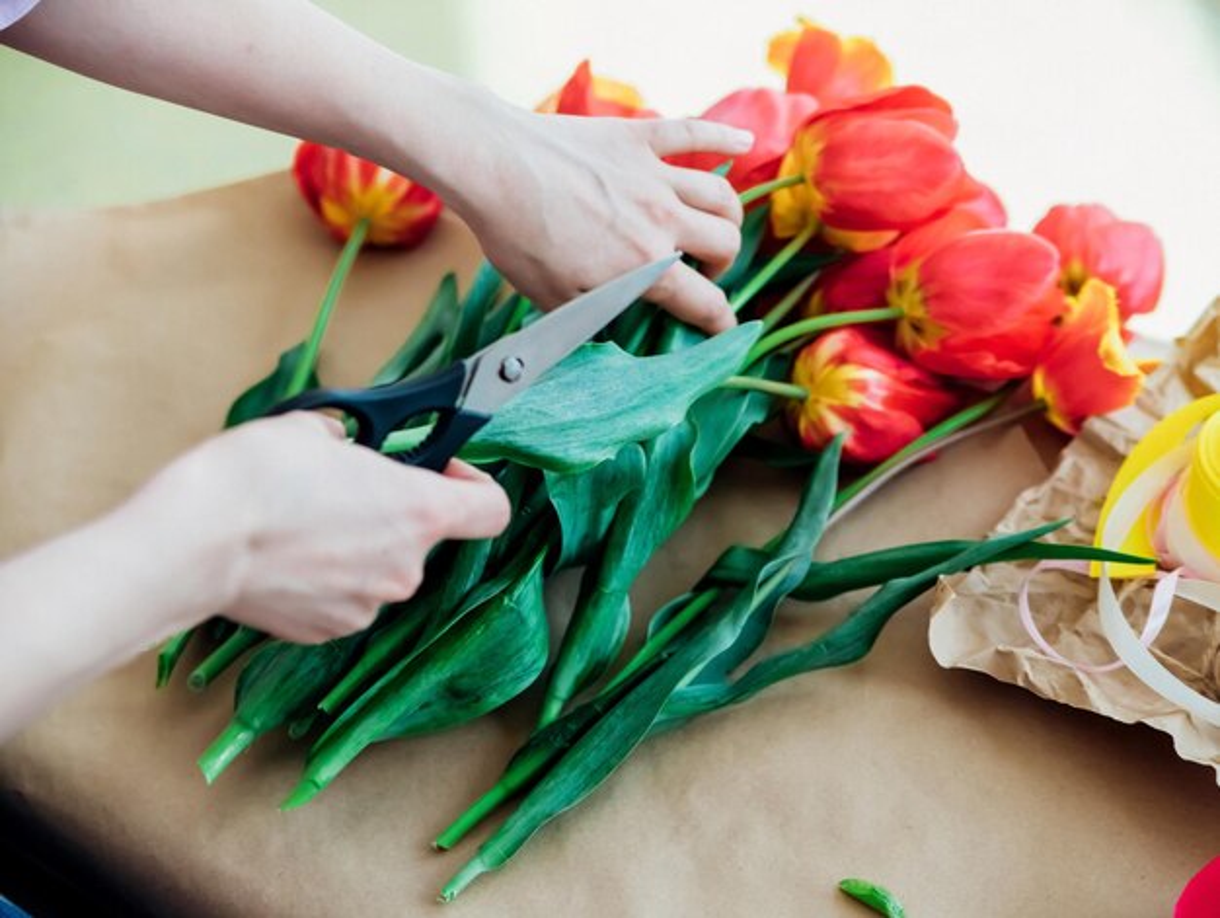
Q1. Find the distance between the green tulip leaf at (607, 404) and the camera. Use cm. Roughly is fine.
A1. Approximately 79 centimeters.

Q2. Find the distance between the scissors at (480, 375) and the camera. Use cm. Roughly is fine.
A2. Approximately 73 centimeters.

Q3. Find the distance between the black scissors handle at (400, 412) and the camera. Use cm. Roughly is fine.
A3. Approximately 72 centimeters.

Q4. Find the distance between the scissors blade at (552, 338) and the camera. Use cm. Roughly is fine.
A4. Approximately 76 centimeters.

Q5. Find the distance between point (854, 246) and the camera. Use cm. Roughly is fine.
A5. Approximately 93 centimeters.

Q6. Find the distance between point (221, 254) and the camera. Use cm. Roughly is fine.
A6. Approximately 106 centimeters.

